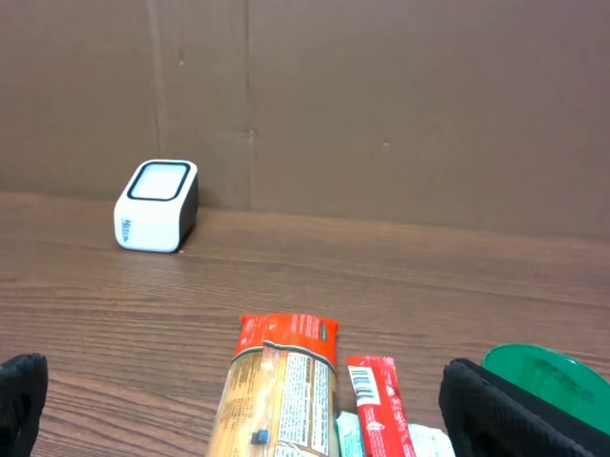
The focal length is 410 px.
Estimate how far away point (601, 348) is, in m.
0.359
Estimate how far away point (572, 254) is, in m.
0.508
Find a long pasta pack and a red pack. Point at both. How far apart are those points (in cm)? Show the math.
Long pasta pack: at (276, 418), depth ≈ 25.8 cm
Red pack: at (385, 433), depth ≈ 24.2 cm
Offset in the image plane ≈ 6.3 cm
Depth offset = 25.8 - 24.2 = 1.6 cm
Distance = sqrt(offset in the image plane^2 + depth offset^2) = sqrt(6.3^2 + 1.6^2) = 6.5 cm
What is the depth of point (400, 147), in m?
0.562
